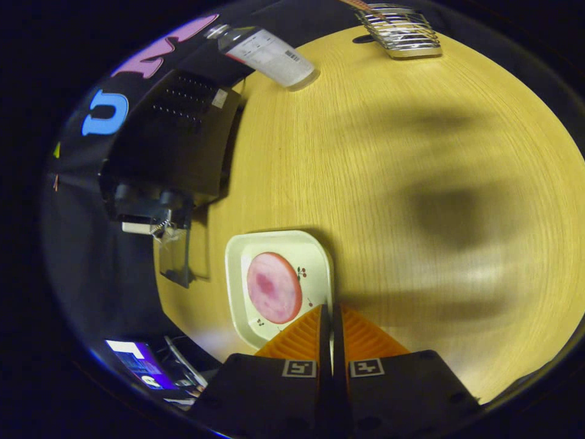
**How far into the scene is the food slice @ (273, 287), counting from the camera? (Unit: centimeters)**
18.5 cm.

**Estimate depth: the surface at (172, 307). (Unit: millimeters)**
581 mm.

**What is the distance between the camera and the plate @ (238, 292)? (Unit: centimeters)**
22.0 cm.

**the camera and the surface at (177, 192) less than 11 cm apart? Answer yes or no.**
No.

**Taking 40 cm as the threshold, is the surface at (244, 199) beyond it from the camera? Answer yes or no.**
No.

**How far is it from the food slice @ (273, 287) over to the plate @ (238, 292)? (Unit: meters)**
0.064 m.

